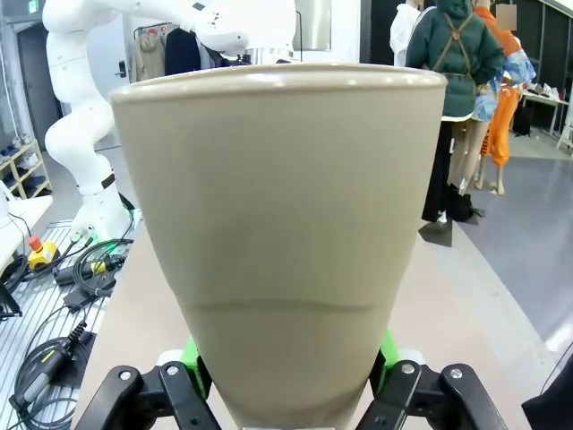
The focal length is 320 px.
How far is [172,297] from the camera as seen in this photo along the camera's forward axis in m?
0.505

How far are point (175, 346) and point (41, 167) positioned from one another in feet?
11.498

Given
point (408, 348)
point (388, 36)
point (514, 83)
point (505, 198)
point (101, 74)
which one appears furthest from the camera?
point (388, 36)

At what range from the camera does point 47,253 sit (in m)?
0.738

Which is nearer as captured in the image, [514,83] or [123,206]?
[123,206]

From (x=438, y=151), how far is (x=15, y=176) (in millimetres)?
3510

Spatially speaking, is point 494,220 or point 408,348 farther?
point 494,220

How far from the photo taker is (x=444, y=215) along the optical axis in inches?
79.95

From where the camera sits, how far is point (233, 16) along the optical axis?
486 mm

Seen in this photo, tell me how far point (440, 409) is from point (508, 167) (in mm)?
3803

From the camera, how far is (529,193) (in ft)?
8.234

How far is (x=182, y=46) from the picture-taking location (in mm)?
3118

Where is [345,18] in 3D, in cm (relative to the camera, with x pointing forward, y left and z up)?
(324.8, -66.5, 247.2)

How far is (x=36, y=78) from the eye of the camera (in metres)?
3.298

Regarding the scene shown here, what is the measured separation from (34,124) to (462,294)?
535.2cm

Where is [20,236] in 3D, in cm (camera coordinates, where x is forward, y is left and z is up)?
(80.0, 87.6, -2.7)

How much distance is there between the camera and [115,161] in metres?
3.172

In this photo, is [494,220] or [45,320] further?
[494,220]

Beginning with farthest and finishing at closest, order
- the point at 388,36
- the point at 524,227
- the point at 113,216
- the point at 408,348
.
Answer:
the point at 388,36 → the point at 524,227 → the point at 113,216 → the point at 408,348

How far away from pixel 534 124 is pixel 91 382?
240.41 inches

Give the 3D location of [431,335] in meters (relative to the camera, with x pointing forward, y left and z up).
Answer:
(0.425, -0.209, -0.157)

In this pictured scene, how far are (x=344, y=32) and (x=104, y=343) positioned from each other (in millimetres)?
3962

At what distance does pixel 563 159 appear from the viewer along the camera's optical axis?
10.976 feet
